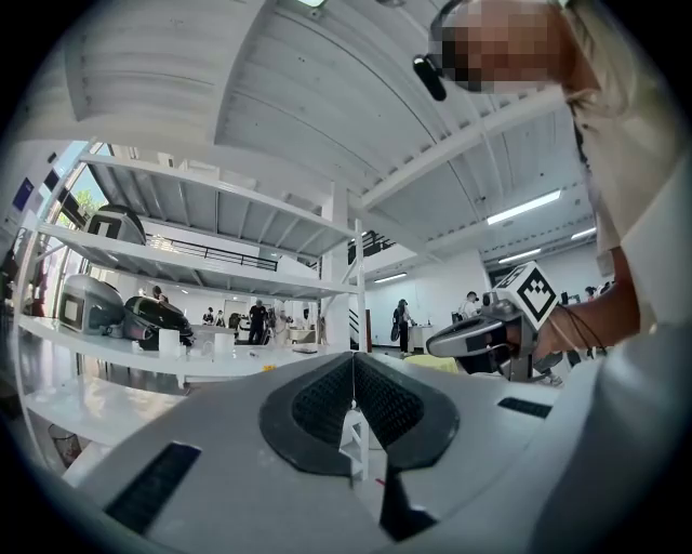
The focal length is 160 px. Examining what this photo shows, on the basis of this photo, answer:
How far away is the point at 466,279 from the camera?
3771mm

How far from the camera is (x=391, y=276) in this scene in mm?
5245

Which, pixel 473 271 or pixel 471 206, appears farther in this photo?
pixel 473 271

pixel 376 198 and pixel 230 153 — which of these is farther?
pixel 376 198

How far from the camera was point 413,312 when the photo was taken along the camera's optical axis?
4.602 meters

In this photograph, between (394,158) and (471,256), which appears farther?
(471,256)

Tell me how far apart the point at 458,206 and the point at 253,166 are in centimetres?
294.0

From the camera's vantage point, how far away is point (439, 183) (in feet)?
6.179

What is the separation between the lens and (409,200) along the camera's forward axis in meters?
2.278

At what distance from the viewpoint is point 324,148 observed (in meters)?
1.466

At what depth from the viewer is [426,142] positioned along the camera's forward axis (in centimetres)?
134.2

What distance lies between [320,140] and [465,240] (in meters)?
3.704

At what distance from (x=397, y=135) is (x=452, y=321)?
4.164 meters

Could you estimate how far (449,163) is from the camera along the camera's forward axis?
1548 mm

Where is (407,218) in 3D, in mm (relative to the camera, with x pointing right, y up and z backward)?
(1017, 1013, -2695)

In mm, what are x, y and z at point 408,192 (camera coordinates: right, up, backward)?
(840, 1193, -2107)

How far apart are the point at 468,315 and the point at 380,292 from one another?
3065 millimetres

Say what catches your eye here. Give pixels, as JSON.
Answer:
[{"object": "dark strap", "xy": [396, 509]}]
